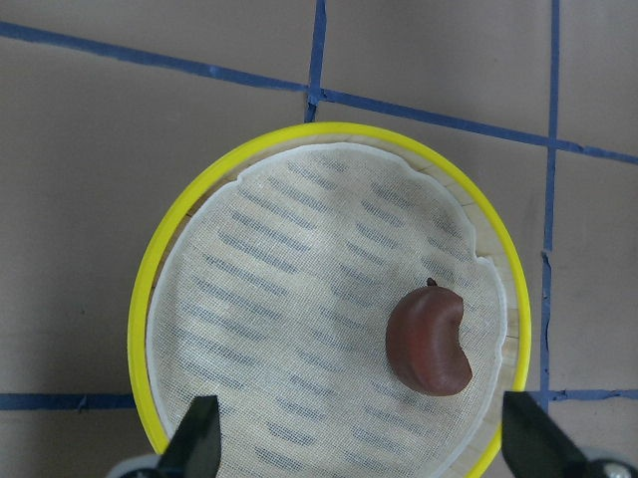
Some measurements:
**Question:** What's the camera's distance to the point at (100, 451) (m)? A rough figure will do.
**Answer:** 0.31

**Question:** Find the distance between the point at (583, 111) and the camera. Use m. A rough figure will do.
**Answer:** 0.46

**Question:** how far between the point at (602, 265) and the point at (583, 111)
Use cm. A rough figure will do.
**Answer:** 15

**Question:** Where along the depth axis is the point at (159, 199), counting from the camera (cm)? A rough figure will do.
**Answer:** 33

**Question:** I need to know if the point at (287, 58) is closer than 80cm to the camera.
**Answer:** Yes.

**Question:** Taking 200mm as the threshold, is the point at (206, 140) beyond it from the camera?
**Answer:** Yes.

